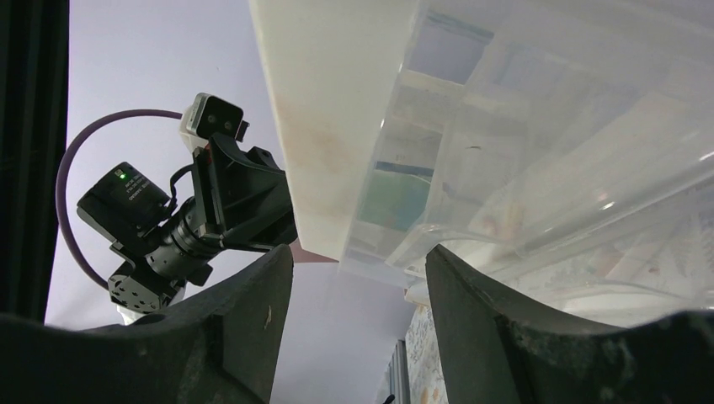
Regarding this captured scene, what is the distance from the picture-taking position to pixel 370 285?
0.90 m

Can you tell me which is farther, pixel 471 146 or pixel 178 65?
pixel 178 65

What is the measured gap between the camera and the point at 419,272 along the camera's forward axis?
0.686 ft

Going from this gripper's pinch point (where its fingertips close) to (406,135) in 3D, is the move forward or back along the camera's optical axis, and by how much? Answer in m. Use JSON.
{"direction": "back", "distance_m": 0.024}

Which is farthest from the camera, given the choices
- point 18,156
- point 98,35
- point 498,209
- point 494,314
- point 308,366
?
point 18,156

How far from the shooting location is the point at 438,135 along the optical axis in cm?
12.5

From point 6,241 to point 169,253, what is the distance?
78.56 inches

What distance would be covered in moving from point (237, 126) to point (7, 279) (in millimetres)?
2083

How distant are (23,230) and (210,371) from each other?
89.71 inches

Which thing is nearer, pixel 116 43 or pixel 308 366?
pixel 116 43

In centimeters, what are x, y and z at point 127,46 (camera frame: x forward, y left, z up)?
(78.6, 50.9, 34.8)

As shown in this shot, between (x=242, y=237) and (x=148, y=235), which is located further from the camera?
(x=148, y=235)

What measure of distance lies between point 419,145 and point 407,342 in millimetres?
770

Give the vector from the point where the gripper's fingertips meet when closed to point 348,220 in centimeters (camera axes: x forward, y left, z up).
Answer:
(2.9, 0.5, 1.1)

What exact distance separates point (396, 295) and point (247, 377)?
32.83 inches

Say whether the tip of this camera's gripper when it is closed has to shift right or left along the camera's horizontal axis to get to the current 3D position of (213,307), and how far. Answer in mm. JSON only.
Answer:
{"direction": "left", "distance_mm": 32}

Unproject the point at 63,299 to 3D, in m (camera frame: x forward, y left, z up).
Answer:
(0.948, 0.782, -0.245)

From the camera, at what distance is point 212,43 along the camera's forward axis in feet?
2.55

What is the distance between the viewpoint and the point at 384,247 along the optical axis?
19.5 cm

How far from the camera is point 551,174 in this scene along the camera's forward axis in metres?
0.13

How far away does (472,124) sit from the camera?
119mm

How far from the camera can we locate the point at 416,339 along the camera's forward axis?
2.474 feet

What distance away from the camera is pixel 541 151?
125 millimetres

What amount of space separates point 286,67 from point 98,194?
0.29 metres

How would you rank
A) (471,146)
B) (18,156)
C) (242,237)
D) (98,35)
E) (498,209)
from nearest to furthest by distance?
(471,146), (498,209), (242,237), (98,35), (18,156)

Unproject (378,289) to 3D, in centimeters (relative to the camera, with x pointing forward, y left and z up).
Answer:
(89.6, -4.4, -20.6)

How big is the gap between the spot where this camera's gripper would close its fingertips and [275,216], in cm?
14.6
